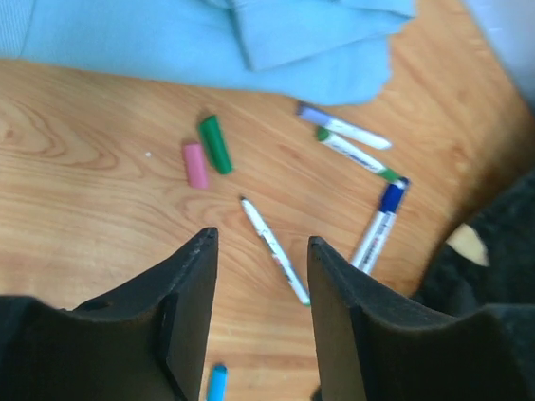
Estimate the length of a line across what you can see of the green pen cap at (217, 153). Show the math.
Physical size ≈ 4.2 cm
Endpoints: (205, 117), (225, 174)
Apparent size = sqrt((225 - 205)^2 + (174 - 117)^2) = 60 px
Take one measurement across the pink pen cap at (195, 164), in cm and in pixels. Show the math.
Physical size ≈ 3.2 cm
Endpoints: (191, 142), (200, 189)
Apparent size = sqrt((200 - 191)^2 + (189 - 142)^2) = 48 px
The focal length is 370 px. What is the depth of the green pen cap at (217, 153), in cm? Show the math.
Distance = focal length * physical size / apparent size = 370 * 4.2 / 60 = 25.9 cm
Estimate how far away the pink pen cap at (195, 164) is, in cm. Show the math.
Distance = focal length * physical size / apparent size = 370 * 3.2 / 48 = 24.7 cm
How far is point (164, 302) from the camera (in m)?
0.080
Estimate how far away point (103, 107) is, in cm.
21.8
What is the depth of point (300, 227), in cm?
32.9
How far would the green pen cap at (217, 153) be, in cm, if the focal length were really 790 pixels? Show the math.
Distance = focal length * physical size / apparent size = 790 * 4.2 / 60 = 55.3 cm
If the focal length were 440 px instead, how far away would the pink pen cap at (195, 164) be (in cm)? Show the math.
Distance = focal length * physical size / apparent size = 440 * 3.2 / 48 = 29.3 cm
